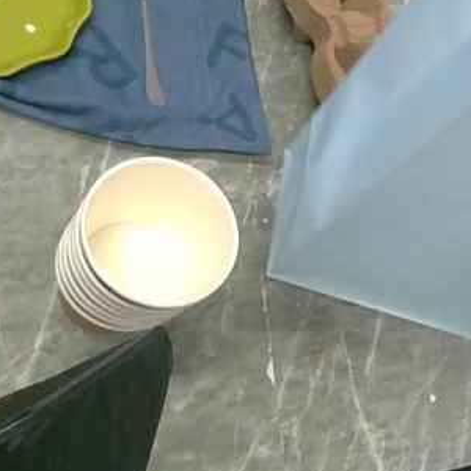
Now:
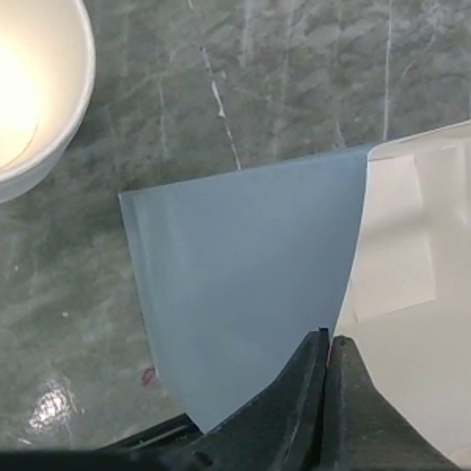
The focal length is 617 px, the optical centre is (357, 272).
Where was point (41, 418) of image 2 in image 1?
out of view
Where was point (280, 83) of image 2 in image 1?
[307, 295]
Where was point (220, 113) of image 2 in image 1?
[264, 308]
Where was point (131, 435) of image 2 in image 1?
out of view
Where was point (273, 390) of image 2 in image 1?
on the gripper
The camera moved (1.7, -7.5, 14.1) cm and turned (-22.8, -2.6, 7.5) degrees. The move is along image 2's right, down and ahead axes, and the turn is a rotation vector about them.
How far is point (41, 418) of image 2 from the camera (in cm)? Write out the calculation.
In image 1: out of view, so can't triangulate
Estimated depth ≈ 34.1 cm
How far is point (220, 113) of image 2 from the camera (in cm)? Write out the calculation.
In image 1: (264, 308)
Lens distortion: small
Corrected for the turn = (264, 308) rotated by (22.8, 2.6, -7.5) degrees = (277, 66)
Parallax in x = 277 - 220 = 57 px
Pixels from centre = 277 - 357 = -80 px
Depth = (focal length · move right - pixels from centre · move ahead) / parallax = (617 · 1.7 - (-80) · 14.1) / 57 = (1048.9 - (-1128)) / 57 = 2176.9 / 57 = 38.2 cm
